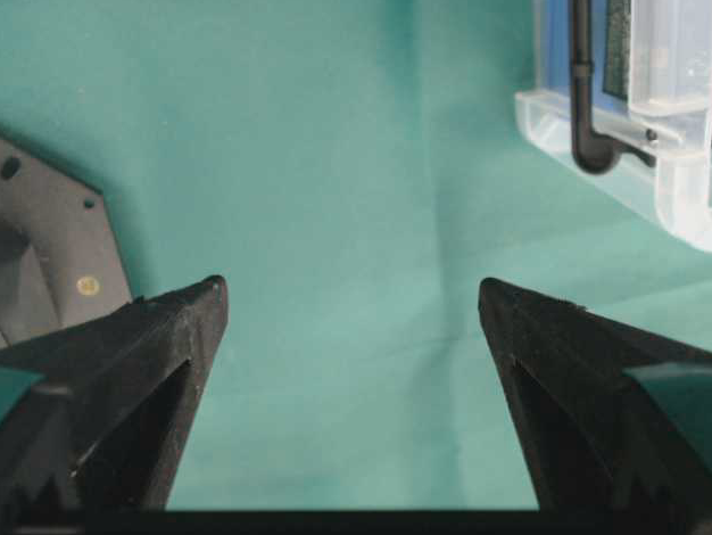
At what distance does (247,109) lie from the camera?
39.0cm

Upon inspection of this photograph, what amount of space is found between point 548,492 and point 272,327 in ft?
1.084

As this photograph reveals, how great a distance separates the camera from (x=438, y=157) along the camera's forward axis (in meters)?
0.423

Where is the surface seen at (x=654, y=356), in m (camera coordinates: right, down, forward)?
(0.043, 0.013, 0.105)

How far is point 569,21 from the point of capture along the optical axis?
12.29 inches

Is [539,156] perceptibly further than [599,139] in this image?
Yes

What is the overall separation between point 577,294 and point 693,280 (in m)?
0.086

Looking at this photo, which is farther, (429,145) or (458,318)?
(458,318)

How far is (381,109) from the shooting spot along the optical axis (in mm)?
405

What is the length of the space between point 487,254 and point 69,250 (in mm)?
246

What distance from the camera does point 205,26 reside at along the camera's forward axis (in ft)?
1.210

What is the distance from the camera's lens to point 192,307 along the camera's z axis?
5.50 inches

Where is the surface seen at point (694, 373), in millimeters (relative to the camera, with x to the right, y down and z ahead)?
(46, 14, 98)

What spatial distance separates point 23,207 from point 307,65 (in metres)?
0.167

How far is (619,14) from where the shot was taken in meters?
0.314

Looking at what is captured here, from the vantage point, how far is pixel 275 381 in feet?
1.510

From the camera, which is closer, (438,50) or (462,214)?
(438,50)
